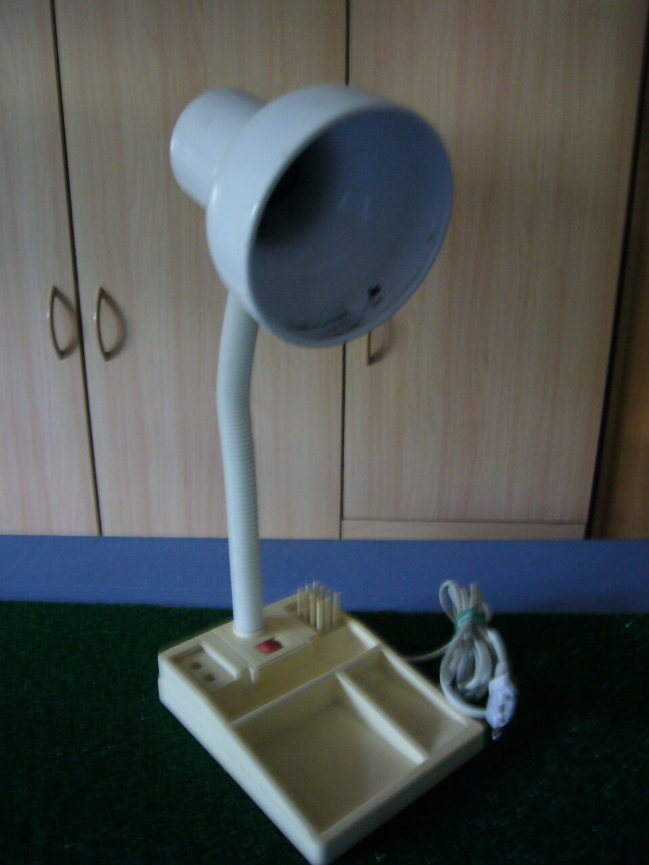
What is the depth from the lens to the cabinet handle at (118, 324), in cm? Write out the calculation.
Opposite edges: (102, 287), (109, 360)
Real size across the line of sight ≈ 10.8 cm
Apparent size = √((109 - 102)² + (360 - 287)²) = 73 px
Focal length ≈ 700 px
Distance from the camera = focal length · real size / apparent size = 700 · 10.8 / 73 = 103.6 cm
